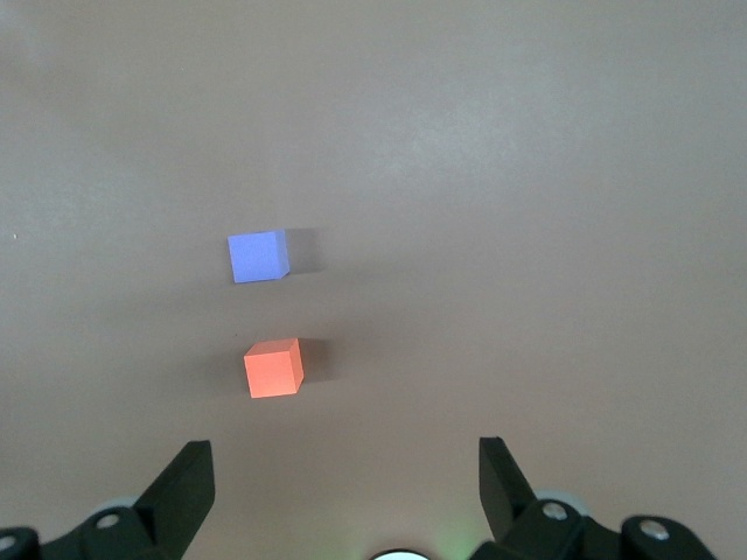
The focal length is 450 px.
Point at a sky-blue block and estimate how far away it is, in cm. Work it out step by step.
Position in the image: (258, 253)
Endpoints: (231, 259), (287, 253)
Span in the image = √((287 - 231)² + (259 - 253)²) = 56 px
Actual span ≈ 7.0 cm
Distance from the camera = focal length × actual span / span in the image = 450 × 7.0 / 56 = 56.2 cm
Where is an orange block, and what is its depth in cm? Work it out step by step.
Position in the image: (273, 364)
Endpoints: (270, 341), (277, 395)
Span in the image = √((277 - 270)² + (395 - 341)²) = 54 px
Actual span ≈ 7.5 cm
Distance from the camera = focal length × actual span / span in the image = 450 × 7.5 / 54 = 62.5 cm
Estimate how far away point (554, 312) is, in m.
0.637
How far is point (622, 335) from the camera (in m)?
0.642
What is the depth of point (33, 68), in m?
0.586
